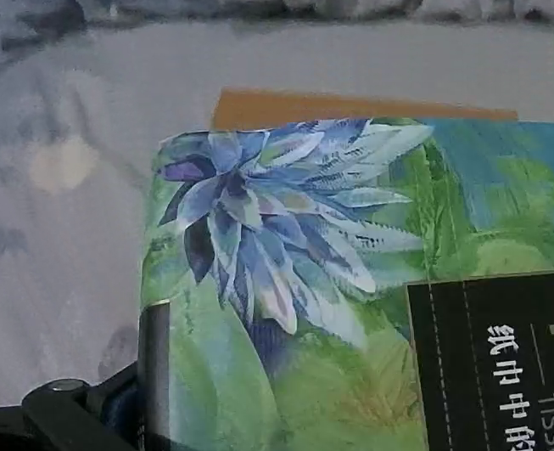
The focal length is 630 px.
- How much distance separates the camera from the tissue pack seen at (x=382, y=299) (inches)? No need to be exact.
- 4 in.
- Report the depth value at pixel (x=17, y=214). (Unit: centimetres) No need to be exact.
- 47 cm.
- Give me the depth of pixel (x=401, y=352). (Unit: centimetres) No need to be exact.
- 10 cm.
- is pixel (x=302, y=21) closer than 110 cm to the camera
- Yes.
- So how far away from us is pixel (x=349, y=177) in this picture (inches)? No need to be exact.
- 4 in.
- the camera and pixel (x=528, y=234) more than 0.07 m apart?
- Yes.
